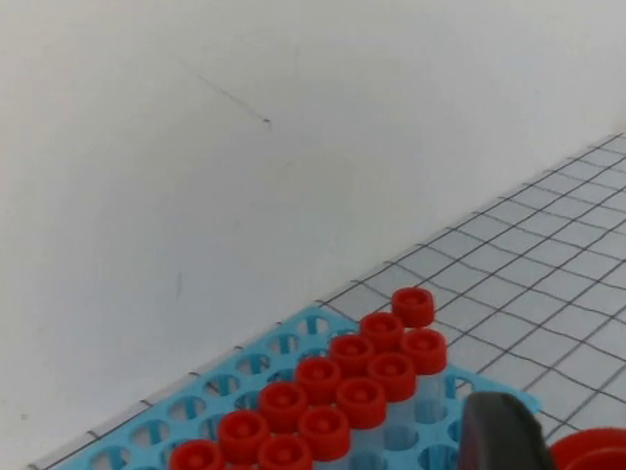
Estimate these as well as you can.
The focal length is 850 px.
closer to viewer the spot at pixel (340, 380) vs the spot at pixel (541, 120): the spot at pixel (340, 380)
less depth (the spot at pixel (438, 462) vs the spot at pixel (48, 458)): the spot at pixel (438, 462)
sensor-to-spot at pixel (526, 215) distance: 84.4 cm
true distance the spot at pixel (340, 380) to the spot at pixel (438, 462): 7.7 cm
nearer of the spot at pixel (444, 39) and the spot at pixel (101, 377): the spot at pixel (101, 377)
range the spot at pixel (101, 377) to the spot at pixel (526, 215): 44.9 cm
